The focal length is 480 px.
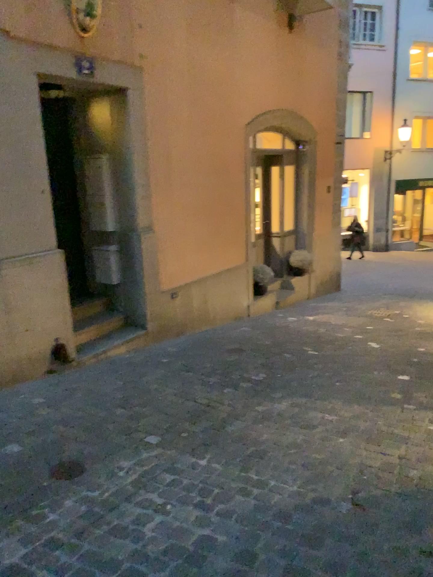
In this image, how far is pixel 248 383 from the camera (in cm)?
406

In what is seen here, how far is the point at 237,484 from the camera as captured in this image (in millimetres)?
2477

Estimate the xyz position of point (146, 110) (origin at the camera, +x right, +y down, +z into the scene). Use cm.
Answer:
(-69, -173, 479)

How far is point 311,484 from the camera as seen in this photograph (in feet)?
8.13

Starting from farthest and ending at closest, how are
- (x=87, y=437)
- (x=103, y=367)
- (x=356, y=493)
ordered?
(x=103, y=367) → (x=87, y=437) → (x=356, y=493)

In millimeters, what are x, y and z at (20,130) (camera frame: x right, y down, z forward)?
(-1478, -1147, 3609)

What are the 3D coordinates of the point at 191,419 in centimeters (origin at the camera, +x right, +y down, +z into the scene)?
(-16, 95, 329)

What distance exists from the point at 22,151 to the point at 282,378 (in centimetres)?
283

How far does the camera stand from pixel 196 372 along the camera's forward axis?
168 inches

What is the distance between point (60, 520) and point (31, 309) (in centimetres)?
203

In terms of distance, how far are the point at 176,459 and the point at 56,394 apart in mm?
1310

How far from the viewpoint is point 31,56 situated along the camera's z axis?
362 centimetres

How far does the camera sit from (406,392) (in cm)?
388

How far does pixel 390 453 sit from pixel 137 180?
11.4 ft

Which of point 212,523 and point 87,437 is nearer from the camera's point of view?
point 212,523

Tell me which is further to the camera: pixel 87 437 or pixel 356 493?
pixel 87 437

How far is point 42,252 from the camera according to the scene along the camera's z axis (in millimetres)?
3898

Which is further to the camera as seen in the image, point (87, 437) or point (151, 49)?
point (151, 49)

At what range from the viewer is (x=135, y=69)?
15.0 ft

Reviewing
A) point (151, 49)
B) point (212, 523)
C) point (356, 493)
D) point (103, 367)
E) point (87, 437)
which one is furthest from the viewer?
point (151, 49)

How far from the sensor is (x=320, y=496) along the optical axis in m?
2.38

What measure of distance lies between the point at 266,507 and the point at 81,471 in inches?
40.1

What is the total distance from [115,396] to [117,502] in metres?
1.35
